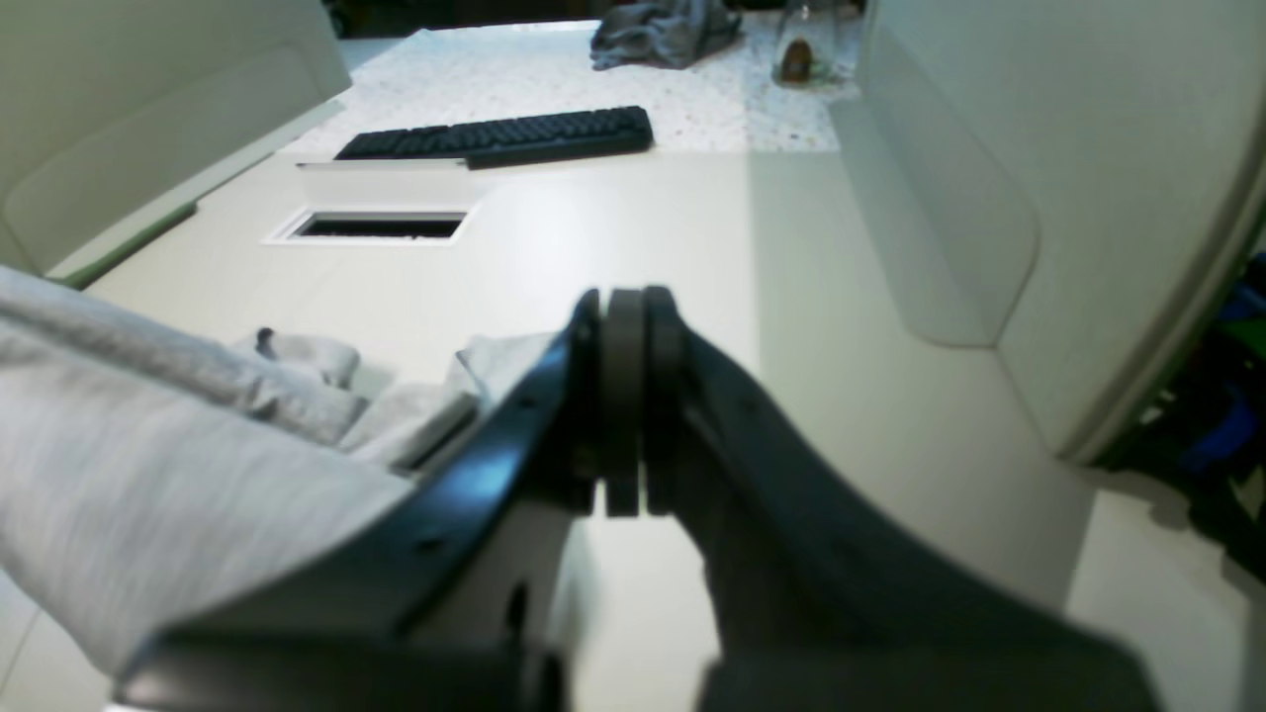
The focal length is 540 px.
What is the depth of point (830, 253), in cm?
50.1
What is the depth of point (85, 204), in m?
0.597
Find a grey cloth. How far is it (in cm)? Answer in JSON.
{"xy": [666, 33], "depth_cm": 90.9}
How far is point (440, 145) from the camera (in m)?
0.726
